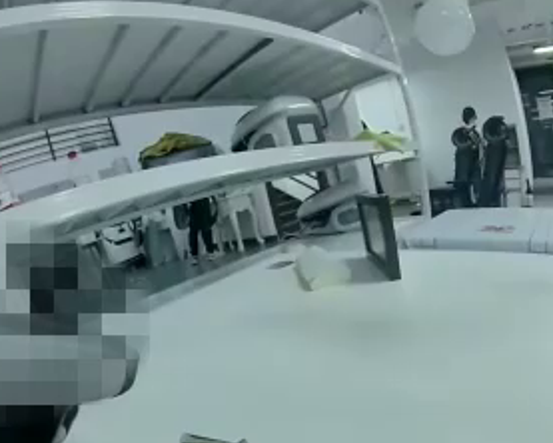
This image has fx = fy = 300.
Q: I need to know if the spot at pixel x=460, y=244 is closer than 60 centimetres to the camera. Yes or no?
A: no
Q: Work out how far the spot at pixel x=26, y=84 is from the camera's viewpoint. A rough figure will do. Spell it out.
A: seventy-one centimetres
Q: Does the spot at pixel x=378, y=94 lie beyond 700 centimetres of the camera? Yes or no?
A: no
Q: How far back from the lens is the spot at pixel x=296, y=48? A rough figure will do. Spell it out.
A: one hundred fifteen centimetres
